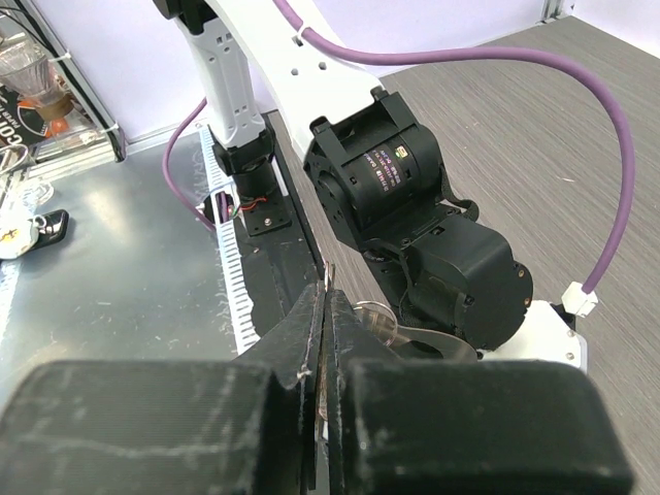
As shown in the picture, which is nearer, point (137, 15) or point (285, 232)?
point (285, 232)

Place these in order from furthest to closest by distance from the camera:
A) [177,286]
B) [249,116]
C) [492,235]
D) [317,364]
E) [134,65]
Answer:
[134,65] > [177,286] > [249,116] > [492,235] > [317,364]

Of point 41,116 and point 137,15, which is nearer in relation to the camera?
point 137,15

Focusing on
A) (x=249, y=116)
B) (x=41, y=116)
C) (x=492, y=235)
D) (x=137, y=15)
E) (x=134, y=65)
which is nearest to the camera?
(x=492, y=235)

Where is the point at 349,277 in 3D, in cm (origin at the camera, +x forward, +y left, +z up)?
(54.0, -2.3, -4.1)

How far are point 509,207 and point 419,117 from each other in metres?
0.266

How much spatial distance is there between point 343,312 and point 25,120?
1.076 metres

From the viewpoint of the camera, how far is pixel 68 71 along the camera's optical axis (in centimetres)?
71.8

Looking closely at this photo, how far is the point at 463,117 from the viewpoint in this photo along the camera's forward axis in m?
0.715

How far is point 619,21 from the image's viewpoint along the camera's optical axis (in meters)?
0.797

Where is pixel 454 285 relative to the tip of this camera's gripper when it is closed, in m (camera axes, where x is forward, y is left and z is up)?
(0.075, -0.071, -0.003)

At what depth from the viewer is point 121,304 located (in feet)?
1.891

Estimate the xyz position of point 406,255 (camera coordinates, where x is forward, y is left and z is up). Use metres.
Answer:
(0.247, -0.046, -0.005)

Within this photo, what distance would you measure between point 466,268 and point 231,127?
396 millimetres

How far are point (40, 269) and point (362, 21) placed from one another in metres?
0.752

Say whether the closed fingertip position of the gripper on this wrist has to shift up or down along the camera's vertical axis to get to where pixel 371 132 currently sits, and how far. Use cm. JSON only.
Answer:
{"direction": "up", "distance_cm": 9.0}

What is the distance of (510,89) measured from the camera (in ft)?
2.437

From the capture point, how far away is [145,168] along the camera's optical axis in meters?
0.785

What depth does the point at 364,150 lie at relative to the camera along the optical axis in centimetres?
24.6

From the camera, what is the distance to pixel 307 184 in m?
0.672

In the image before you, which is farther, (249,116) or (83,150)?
(83,150)

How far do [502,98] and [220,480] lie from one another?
82.1cm

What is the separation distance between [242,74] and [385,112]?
25.9 centimetres

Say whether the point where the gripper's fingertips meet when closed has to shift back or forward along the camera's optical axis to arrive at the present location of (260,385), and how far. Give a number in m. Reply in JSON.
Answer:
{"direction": "back", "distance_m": 0.110}

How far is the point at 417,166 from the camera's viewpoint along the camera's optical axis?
0.826 ft

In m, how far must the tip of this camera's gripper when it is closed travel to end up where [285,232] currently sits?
0.467

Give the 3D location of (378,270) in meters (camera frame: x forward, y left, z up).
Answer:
(0.290, -0.034, -0.017)
